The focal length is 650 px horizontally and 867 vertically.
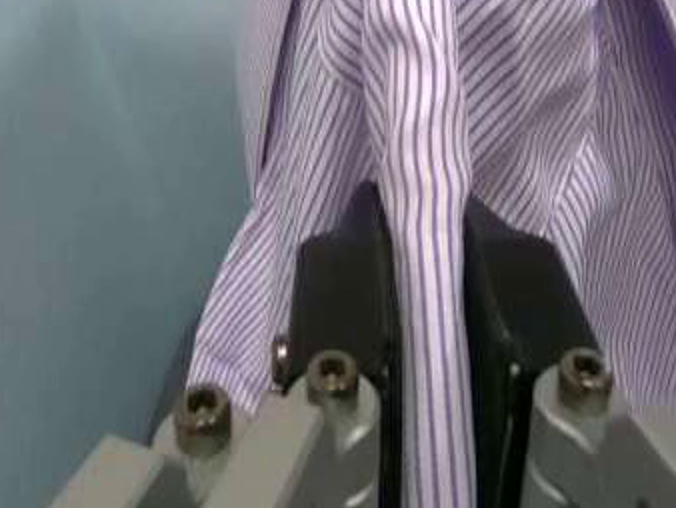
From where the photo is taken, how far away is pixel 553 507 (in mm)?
96

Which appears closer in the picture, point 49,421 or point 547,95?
point 547,95

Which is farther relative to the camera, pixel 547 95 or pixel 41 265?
pixel 41 265

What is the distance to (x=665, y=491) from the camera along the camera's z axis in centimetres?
7.4

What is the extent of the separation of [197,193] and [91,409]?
21.9cm

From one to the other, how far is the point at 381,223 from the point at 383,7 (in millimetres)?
37

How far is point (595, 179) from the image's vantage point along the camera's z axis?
175 mm

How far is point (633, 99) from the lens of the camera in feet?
0.578

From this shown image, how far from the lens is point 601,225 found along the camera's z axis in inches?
7.03

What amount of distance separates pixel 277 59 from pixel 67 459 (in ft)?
1.932

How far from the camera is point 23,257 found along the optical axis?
0.628 metres

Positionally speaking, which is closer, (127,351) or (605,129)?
(605,129)

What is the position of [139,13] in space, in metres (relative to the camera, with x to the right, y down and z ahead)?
(-0.219, -0.199, 0.713)

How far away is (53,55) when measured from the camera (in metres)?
0.680

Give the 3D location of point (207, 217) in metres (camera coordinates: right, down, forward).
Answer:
(-0.160, -0.034, 0.799)

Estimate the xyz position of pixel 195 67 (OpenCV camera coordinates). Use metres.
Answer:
(-0.157, -0.155, 0.714)

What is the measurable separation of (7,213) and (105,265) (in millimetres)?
131

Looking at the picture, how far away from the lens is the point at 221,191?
0.776 metres

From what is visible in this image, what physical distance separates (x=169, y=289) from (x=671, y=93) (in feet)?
2.364

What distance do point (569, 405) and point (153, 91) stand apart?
2.303 ft

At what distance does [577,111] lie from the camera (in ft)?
0.550
